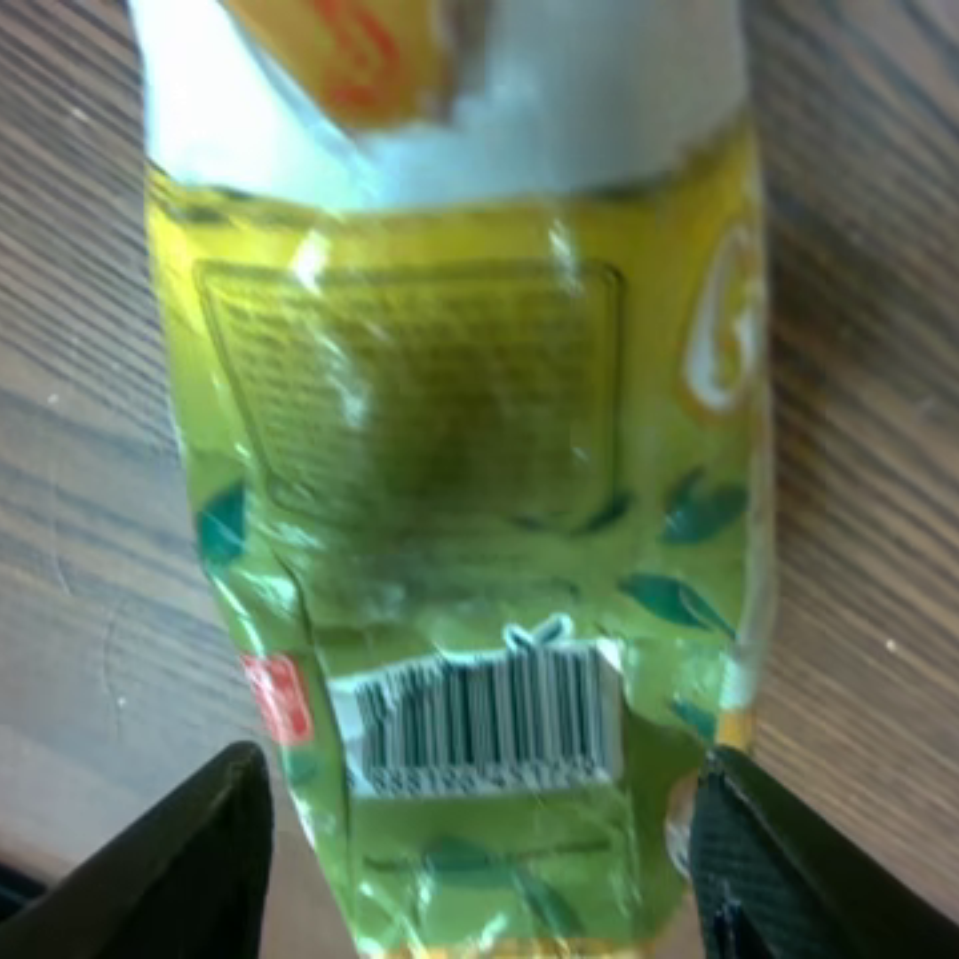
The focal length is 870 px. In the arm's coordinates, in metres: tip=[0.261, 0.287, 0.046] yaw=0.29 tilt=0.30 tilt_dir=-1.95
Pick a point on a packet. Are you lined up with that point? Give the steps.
Packet: at (459, 198)
Where the gripper would land: (477, 784)
Offset right in the image ≈ -0.004 m
Offset up in the image ≈ 0.061 m
Image right, in the arm's axes = (cos(yaw), sin(yaw)) = (cos(0.29), sin(0.29)) = (0.958, 0.286)
Image up, in the arm's axes = (-sin(yaw), cos(yaw)) = (-0.286, 0.958)
Move = offset right * image right + offset up * image up = -0.004 * (0.958, 0.286) + 0.061 * (-0.286, 0.958) = (-0.021, 0.057) m
Goal = tip + move = (0.261, 0.287) + (-0.021, 0.057) = (0.240, 0.344) m
Length of the move = sqrt((-0.021)^2 + 0.057^2) = 0.061 m
Lined up (within 0.02 m)? 0.061 >= 0.02, so no
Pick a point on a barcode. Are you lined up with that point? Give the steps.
Barcode: at (499, 723)
Where the gripper would land: (477, 784)
Offset right in the image ≈ 0.002 m
Offset up in the image ≈ 0.007 m
Image right, in the arm's axes = (cos(yaw), sin(yaw)) = (cos(0.29), sin(0.29)) = (0.958, 0.286)
Image up, in the arm's axes = (-sin(yaw), cos(yaw)) = (-0.286, 0.958)
Move = offset right * image right + offset up * image up = 0.002 * (0.958, 0.286) + 0.007 * (-0.286, 0.958) = (0.000, 0.007) m
Goal = tip + move = (0.261, 0.287) + (0.000, 0.007) = (0.261, 0.294) m
Length of the move = sqrt(0.000^2 + 0.007^2) = 0.007 m
Lined up (within 0.02 m)? 0.007 < 0.02, so yes
